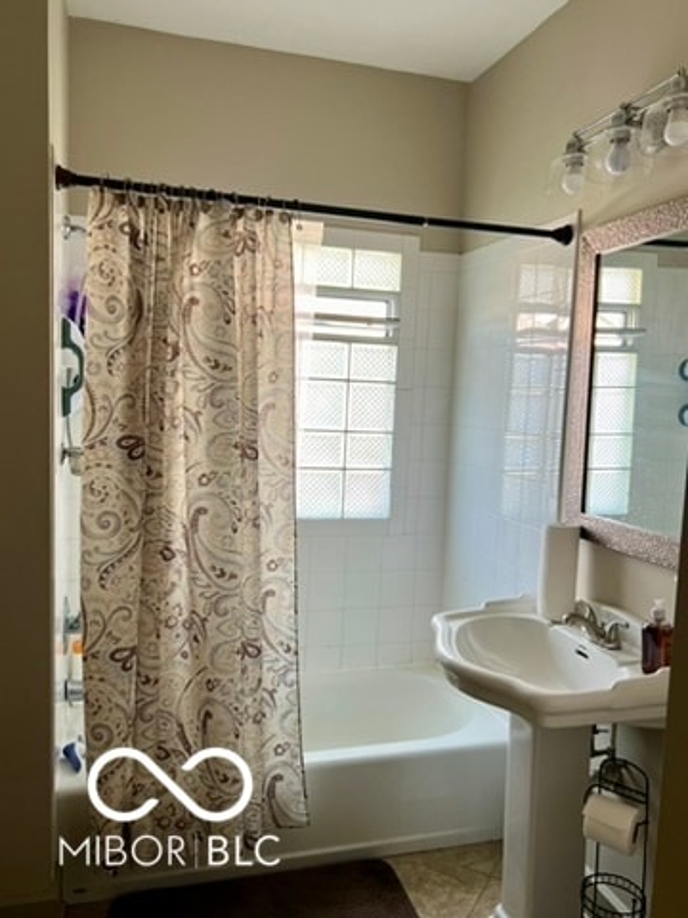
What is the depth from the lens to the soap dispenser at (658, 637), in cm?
183.9
